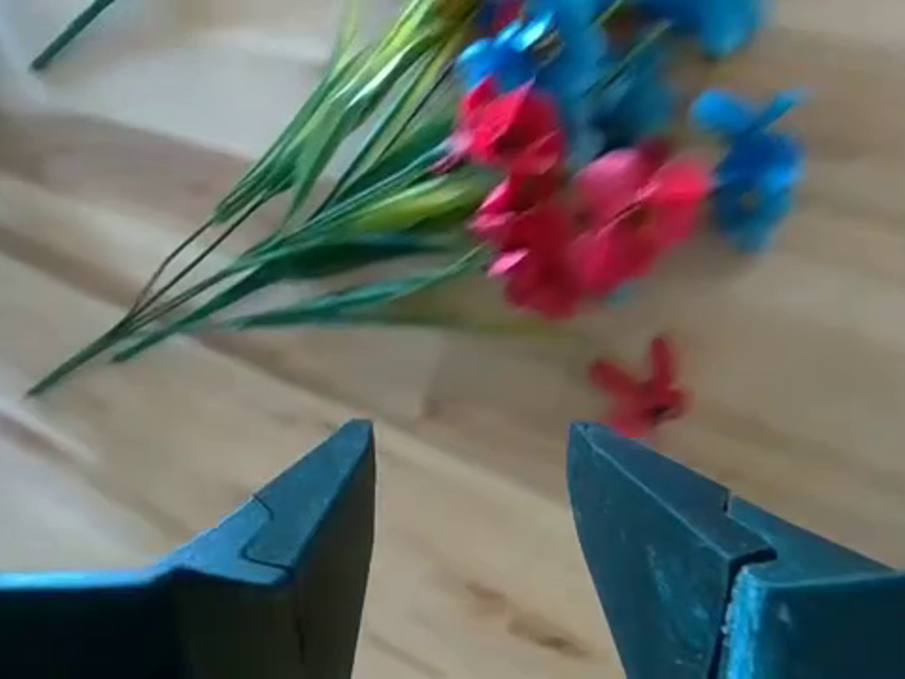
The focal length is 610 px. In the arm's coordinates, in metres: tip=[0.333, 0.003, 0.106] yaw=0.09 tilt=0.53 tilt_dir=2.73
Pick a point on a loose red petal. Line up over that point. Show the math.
Loose red petal: at (632, 389)
Going straight down, the gripper lands at: (609, 362)
Offset right in the image: about 0.008 m
Offset up in the image: about -0.009 m
Image right, in the arm's axes = (cos(yaw), sin(yaw)) = (cos(0.09), sin(0.09)) = (0.996, 0.090)
Image up, in the arm's axes = (-sin(yaw), cos(yaw)) = (-0.090, 0.996)
Move = offset right * image right + offset up * image up = 0.008 * (0.996, 0.090) + (-0.009) * (-0.090, 0.996) = (0.009, -0.008) m
Goal = tip + move = (0.333, 0.003) + (0.009, -0.008) = (0.342, -0.005) m
Distance to move = sqrt(0.009^2 + (-0.008)^2) = 0.012 m
Lined up before the move (within 0.02 m)? 0.012 < 0.02, so yes
